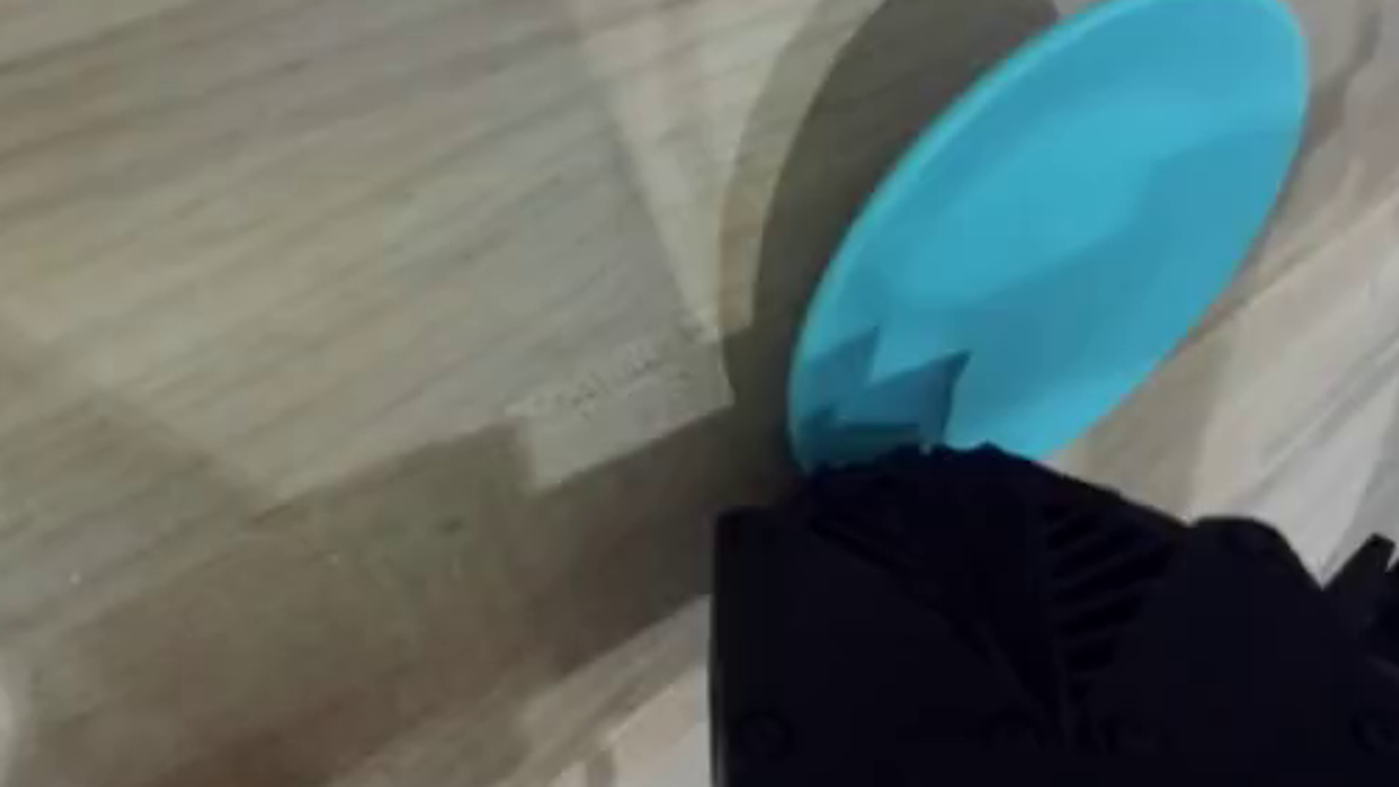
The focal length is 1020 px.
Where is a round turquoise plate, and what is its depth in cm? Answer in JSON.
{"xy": [1015, 355], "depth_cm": 21.7}
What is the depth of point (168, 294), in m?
0.111
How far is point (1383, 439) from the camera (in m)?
0.484
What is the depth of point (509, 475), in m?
0.151
